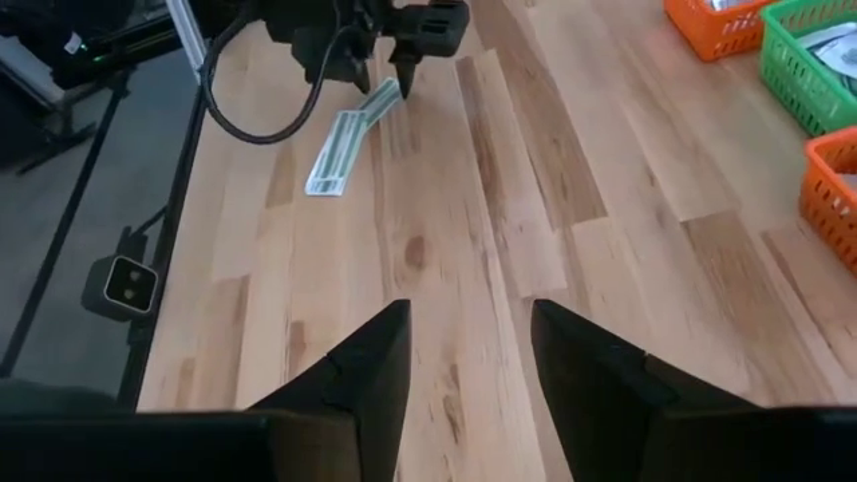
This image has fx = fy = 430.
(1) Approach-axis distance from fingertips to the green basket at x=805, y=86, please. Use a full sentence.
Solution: The along-axis distance from the fingertips to the green basket at x=805, y=86 works out to 0.219 m.
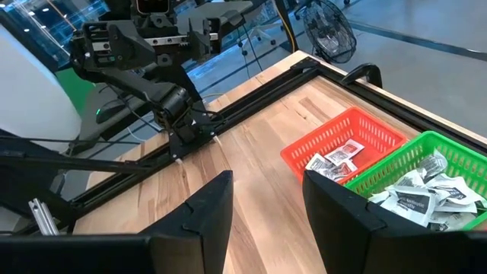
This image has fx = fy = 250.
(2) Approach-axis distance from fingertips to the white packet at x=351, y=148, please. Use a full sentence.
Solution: The along-axis distance from the fingertips to the white packet at x=351, y=148 works out to 0.290 m.
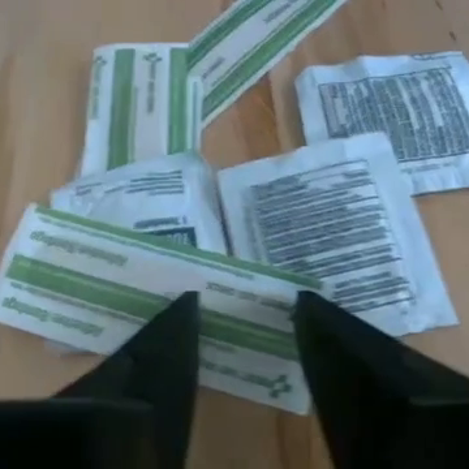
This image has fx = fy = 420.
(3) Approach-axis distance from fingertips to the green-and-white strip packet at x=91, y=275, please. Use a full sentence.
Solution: The along-axis distance from the fingertips to the green-and-white strip packet at x=91, y=275 works out to 0.014 m.
